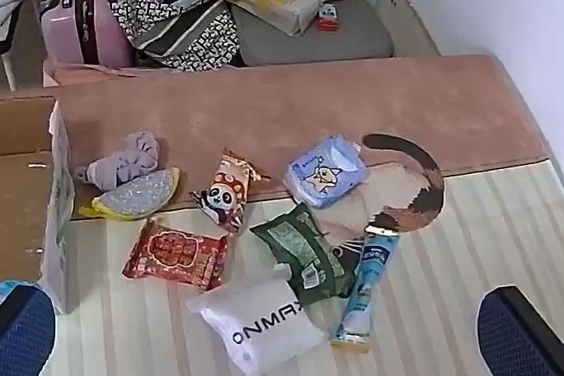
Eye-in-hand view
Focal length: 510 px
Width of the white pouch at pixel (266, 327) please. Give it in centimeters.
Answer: Roughly 10 centimeters.
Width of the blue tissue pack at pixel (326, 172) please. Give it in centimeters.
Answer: Roughly 8 centimeters.
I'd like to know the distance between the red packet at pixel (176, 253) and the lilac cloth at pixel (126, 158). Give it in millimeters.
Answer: They're about 150 millimeters apart.
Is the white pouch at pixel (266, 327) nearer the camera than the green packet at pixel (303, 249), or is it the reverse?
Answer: Closer: the white pouch
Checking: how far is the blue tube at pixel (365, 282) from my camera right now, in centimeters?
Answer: Close to 60 centimeters.
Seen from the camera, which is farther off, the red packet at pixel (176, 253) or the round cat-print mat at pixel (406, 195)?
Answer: The round cat-print mat is farther.
